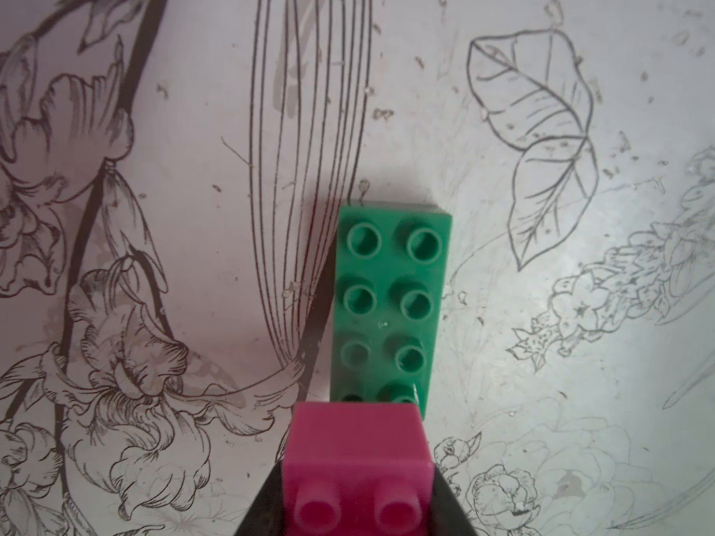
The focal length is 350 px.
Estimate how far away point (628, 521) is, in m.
0.145
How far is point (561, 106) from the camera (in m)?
0.103
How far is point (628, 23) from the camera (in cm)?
9.6
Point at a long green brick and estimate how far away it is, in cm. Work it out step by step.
Location: (386, 308)
Edges: (334, 298), (439, 313)
Size in pixels = sqrt((439 - 334)^2 + (313 - 298)^2) = 106 px
Real size: about 3.0 cm
Depth = focal length * real size / size in pixels = 350 * 3.0 / 106 = 9.9 cm
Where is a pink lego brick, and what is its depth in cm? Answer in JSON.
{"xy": [356, 447], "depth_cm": 7.5}
